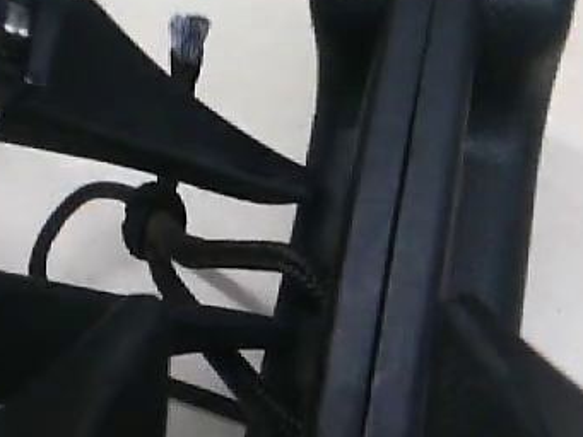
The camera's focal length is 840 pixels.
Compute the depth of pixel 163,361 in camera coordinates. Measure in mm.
115 millimeters
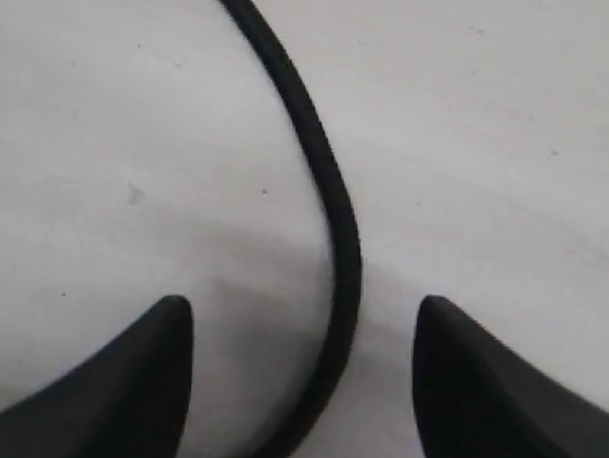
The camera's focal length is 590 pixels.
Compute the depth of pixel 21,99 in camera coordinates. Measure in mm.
154 millimeters
